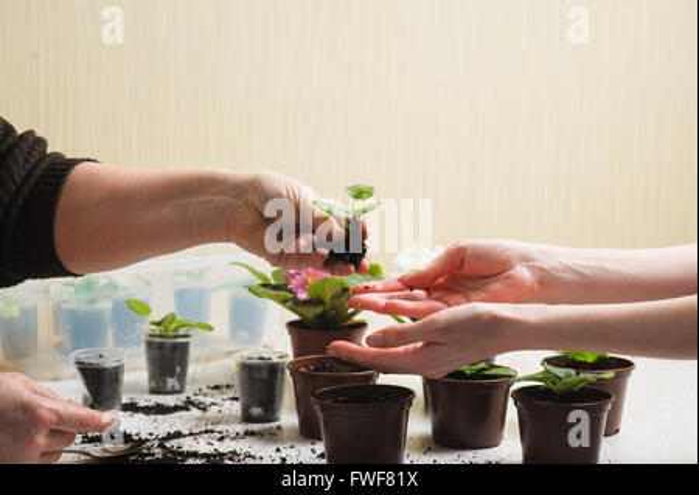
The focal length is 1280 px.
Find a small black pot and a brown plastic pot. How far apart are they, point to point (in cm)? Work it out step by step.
Small black pot: at (261, 384), depth ≈ 134.7 cm
Brown plastic pot: at (364, 422), depth ≈ 116.5 cm
Difference across the image ≈ 10.7 cm
Depth difference = 134.7 - 116.5 = 18.2 cm
Total distance = √(difference across the image² + depth difference²) = √(10.7² + 18.2²) = 21.1 cm
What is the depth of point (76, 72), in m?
1.833
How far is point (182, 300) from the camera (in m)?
1.628
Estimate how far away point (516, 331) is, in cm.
112.7
